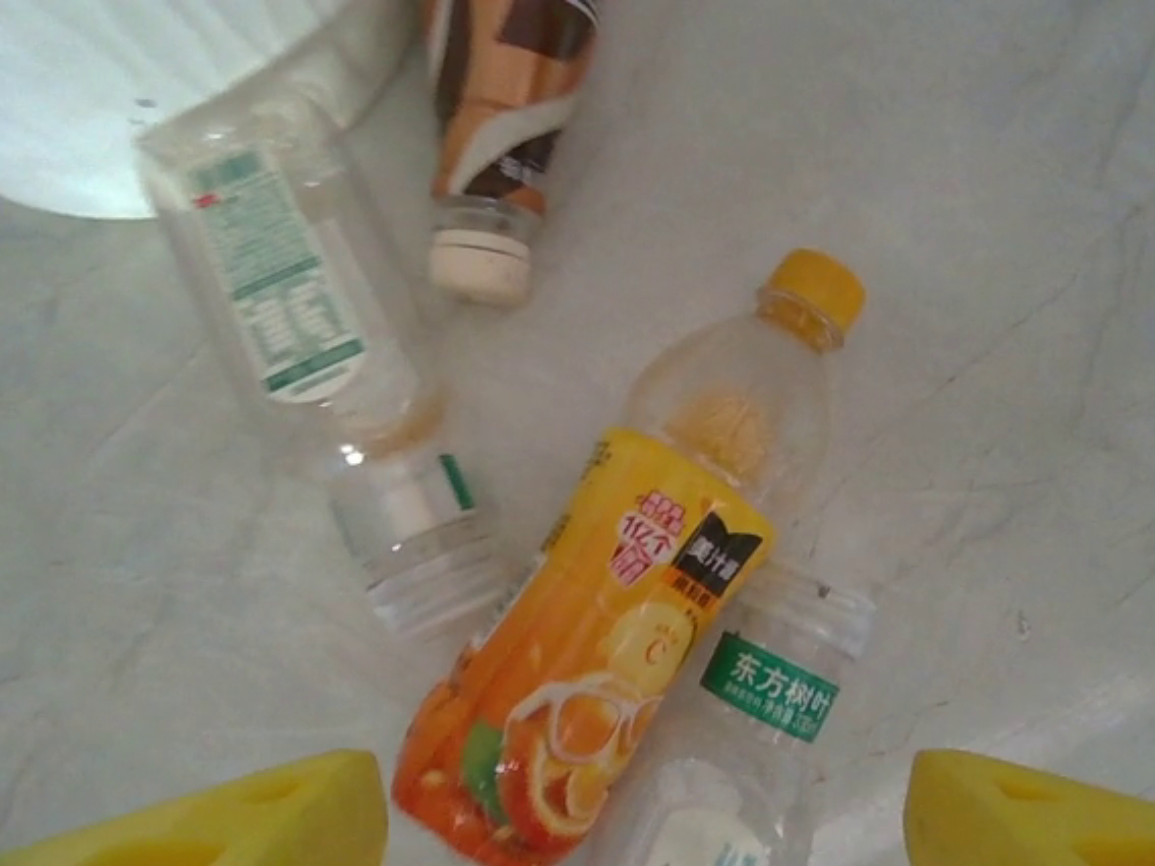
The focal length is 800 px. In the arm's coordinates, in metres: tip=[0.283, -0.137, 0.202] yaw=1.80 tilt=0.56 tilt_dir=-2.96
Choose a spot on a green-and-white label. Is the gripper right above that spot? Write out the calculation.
Green-and-white label: at (308, 346)
Spot straight below the gripper: (627, 668)
Offset right in the picture ≈ -0.088 m
Offset up in the picture ≈ 0.088 m
Picture right, in the arm's axes = (cos(yaw), sin(yaw)) = (cos(1.80), sin(1.80)) = (-0.227, 0.974)
Picture up, in the arm's axes = (-sin(yaw), cos(yaw)) = (-0.974, -0.227)
Move = offset right × picture right + offset up × picture up = -0.088 × (-0.227, 0.974) + 0.088 × (-0.974, -0.227) = (-0.066, -0.106) m
Target = tip + move = (0.283, -0.137) + (-0.066, -0.106) = (0.217, -0.243) m
Length of the move = √((-0.066)² + (-0.106)²) = 0.125 m
Lined up (within 0.02 m)? 0.125 ≥ 0.02, so no
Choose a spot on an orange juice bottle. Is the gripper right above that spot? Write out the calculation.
Orange juice bottle: at (633, 612)
Spot straight below the gripper: (627, 668)
Offset right in the picture ≈ 0.002 m
Offset up in the picture ≈ 0.015 m
Picture right, in the arm's axes = (cos(yaw), sin(yaw)) = (cos(1.80), sin(1.80)) = (-0.227, 0.974)
Picture up, in the arm's axes = (-sin(yaw), cos(yaw)) = (-0.974, -0.227)
Move = offset right × picture right + offset up × picture up = 0.002 × (-0.227, 0.974) + 0.015 × (-0.974, -0.227) = (-0.015, -0.001) m
Target = tip + move = (0.283, -0.137) + (-0.015, -0.001) = (0.268, -0.138) m
Length of the move = √((-0.015)² + (-0.001)²) = 0.015 m
Lined up (within 0.02 m)? 0.015 < 0.02, so yes
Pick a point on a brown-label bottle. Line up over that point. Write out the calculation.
Brown-label bottle: at (499, 122)
Spot straight below the gripper: (627, 668)
Offset right in the picture ≈ -0.039 m
Offset up in the picture ≈ 0.164 m
Picture right, in the arm's axes = (cos(yaw), sin(yaw)) = (cos(1.80), sin(1.80)) = (-0.227, 0.974)
Picture up, in the arm's axes = (-sin(yaw), cos(yaw)) = (-0.974, -0.227)
Move = offset right × picture right + offset up × picture up = -0.039 × (-0.227, 0.974) + 0.164 × (-0.974, -0.227) = (-0.151, -0.075) m
Target = tip + move = (0.283, -0.137) + (-0.151, -0.075) = (0.132, -0.212) m
Length of the move = √((-0.151)² + (-0.075)²) = 0.169 m
Lined up already (within 0.02 m)? 0.169 ≥ 0.02, so no
